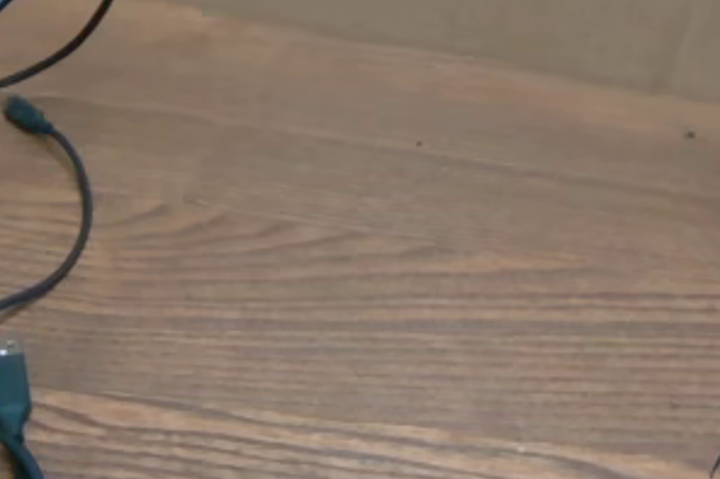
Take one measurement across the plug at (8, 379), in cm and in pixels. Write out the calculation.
Real size ≈ 3.4 cm
Edge pixels: (8, 339), (8, 434)
Apparent size = 434 - 339 = 95 px
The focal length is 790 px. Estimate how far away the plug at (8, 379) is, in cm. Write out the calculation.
Distance = focal length × real size / apparent size = 790 × 3.4 / 95 = 28.3 cm
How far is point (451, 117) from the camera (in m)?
0.536
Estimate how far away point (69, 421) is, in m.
0.280
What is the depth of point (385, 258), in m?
0.393
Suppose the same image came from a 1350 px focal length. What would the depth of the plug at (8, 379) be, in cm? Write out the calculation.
Distance = focal length × real size / apparent size = 1350 × 3.4 / 95 = 48.3 cm
